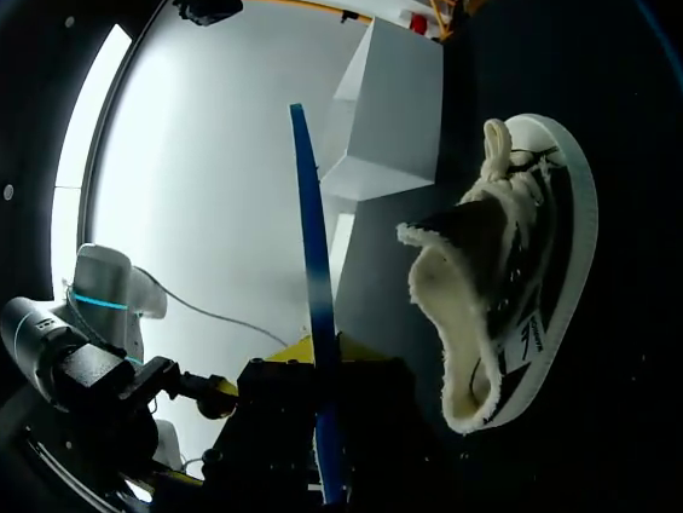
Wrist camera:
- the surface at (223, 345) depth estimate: 148.9 centimeters
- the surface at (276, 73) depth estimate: 132.5 centimeters
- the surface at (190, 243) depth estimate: 137.3 centimeters
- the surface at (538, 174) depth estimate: 12.1 centimeters
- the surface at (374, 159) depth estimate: 32.9 centimeters
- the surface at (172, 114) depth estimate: 123.7 centimeters
